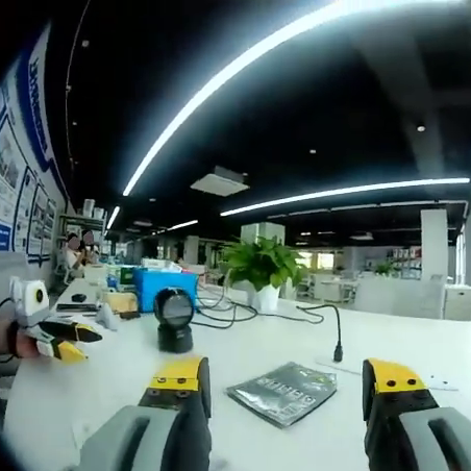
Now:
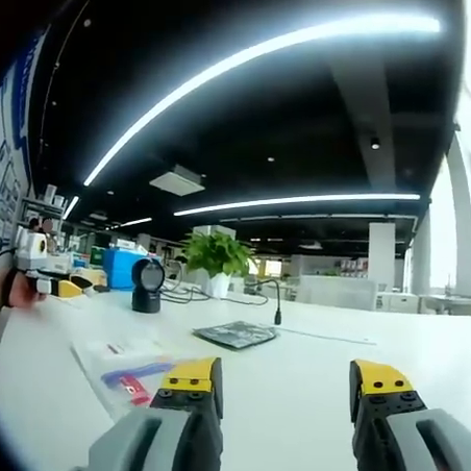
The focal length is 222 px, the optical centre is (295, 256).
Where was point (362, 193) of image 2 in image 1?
[410, 180]
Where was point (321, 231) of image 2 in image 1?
[372, 221]
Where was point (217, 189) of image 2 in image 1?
[261, 186]
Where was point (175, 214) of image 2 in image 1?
[221, 214]
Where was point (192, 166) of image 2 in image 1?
[232, 165]
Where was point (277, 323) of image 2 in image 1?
[337, 360]
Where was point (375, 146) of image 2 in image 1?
[420, 128]
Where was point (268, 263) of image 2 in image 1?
[320, 256]
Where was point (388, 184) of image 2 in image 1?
[436, 169]
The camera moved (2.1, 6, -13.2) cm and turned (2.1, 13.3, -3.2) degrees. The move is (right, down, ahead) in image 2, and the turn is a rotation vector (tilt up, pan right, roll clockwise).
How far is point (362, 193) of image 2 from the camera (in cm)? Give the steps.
Same point in image 1: (410, 180)
Lens distortion: too large to triangulate
Estimated depth ~ 388.3 cm
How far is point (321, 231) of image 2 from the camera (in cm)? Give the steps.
Same point in image 1: (372, 221)
Lens distortion: small
Without the rotation = (372, 221) rotated by (-2.1, -13.3, 3.2) degrees = (319, 234)
Disparity in y = 234 - 231 = 3 px, too small to triangulate
Estimated depth ~ 544.9 cm
